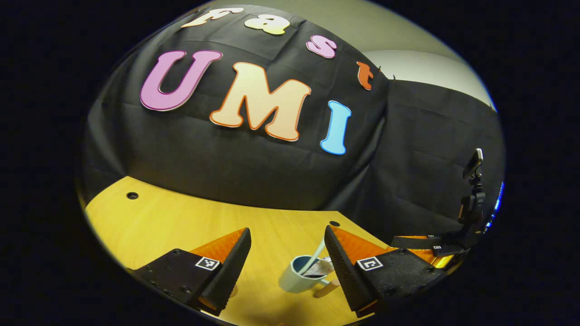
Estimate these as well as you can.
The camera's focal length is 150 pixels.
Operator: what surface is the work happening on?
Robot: light wooden table
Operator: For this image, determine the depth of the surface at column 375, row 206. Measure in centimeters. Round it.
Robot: ~70 centimeters
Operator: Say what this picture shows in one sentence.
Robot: A fisheye view of a two-fingered gripper over a wooden table, with a light-coloured cup between the fingers and colourful letters on a black backdrop.
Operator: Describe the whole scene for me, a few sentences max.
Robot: A fisheye camera looks past two black and orange gripper fingers at a light wood table with a pale cup that has something sticking out of it. Behind the table hangs a black cloth with large coloured letters reading "Fast UMI". A small device on a dark mount stands at the right.
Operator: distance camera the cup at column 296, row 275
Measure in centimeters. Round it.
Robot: ~18 centimeters
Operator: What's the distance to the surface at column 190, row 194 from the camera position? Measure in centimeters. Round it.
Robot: ~46 centimeters
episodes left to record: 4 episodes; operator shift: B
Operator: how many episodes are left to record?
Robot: 4 episodes
